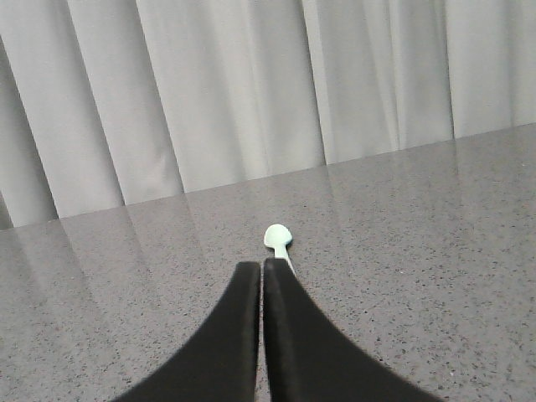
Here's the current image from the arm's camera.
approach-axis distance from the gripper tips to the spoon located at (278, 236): 32 cm.
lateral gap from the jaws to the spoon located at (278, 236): Right by 3 cm.
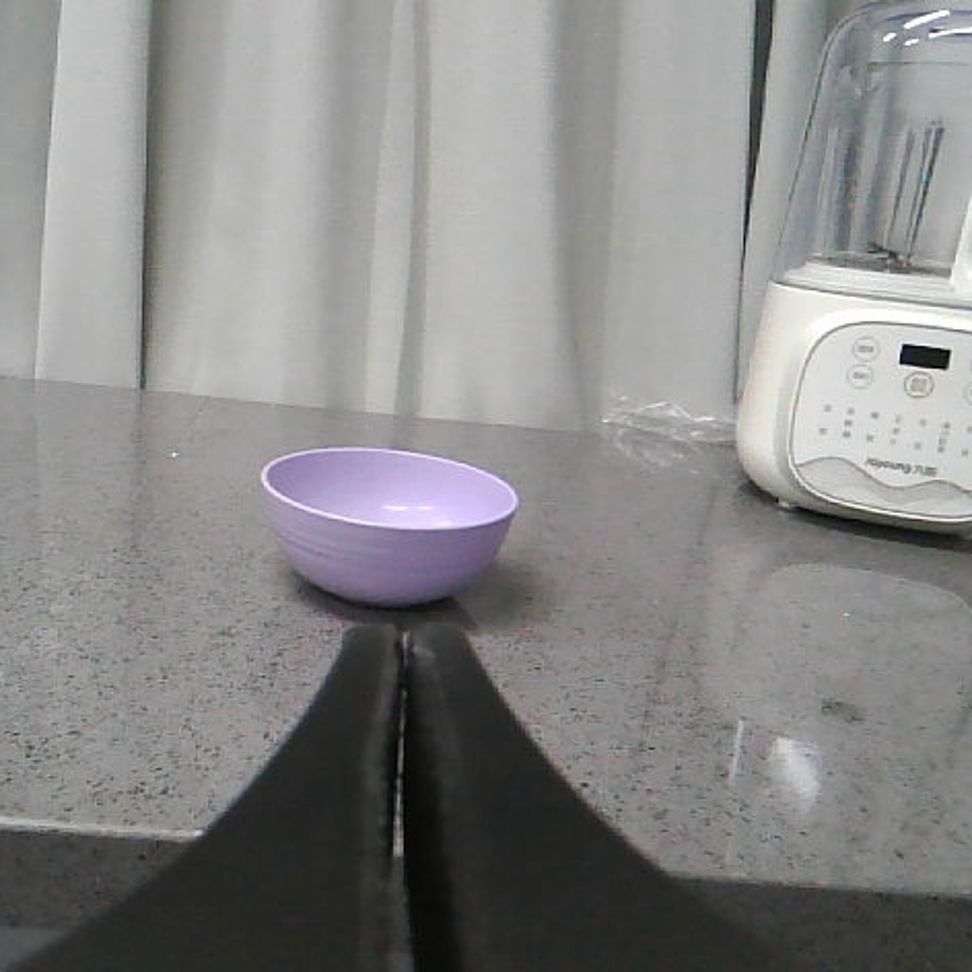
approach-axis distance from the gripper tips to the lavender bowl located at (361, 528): 32 cm.
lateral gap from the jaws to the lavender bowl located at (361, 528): Left by 2 cm.
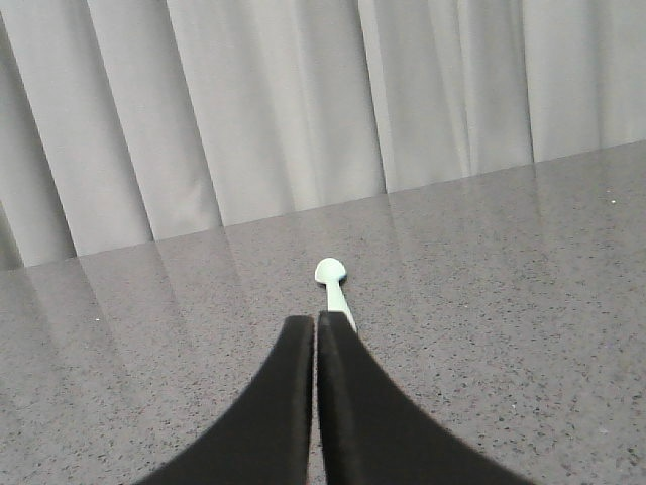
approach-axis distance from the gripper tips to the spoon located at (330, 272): 36 cm.
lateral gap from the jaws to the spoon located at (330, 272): Right by 3 cm.
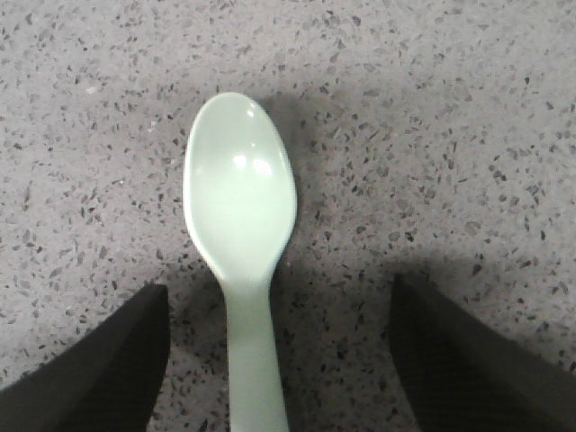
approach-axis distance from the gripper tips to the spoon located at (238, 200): 2 cm.
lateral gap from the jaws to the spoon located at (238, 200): Left by 1 cm.
